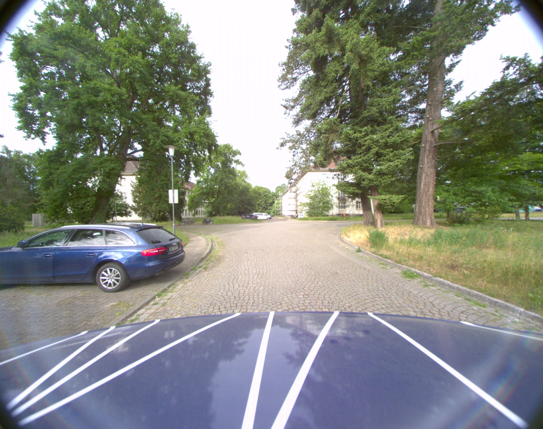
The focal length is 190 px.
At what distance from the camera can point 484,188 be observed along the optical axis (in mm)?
10007

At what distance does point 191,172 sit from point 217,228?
1131 centimetres

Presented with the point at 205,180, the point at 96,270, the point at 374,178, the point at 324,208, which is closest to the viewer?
the point at 96,270

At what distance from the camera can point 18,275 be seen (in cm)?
391

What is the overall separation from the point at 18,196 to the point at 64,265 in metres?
86.4

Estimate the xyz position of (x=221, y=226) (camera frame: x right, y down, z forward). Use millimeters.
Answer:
(-7229, 1401, 27036)

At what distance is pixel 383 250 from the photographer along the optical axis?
7268mm

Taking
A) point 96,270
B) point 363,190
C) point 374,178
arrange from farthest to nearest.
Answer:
point 363,190
point 374,178
point 96,270

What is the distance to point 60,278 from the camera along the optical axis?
393 centimetres

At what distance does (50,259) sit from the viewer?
397cm

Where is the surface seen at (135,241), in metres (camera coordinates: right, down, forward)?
(-3.06, 0.56, 4.24)

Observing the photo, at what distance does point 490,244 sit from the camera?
6275 mm

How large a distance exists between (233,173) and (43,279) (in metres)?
52.9

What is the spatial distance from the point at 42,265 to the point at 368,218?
612 inches

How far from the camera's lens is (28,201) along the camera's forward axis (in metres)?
56.1

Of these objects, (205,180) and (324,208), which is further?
(205,180)

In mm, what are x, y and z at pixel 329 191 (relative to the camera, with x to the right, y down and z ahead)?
(12605, -5569, 42577)

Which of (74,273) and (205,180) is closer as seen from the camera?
(74,273)

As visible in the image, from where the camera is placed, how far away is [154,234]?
4.97 metres

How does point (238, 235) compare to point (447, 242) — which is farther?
point (238, 235)

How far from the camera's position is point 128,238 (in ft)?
14.0

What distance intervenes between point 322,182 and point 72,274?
41109 millimetres

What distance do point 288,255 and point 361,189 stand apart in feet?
25.3
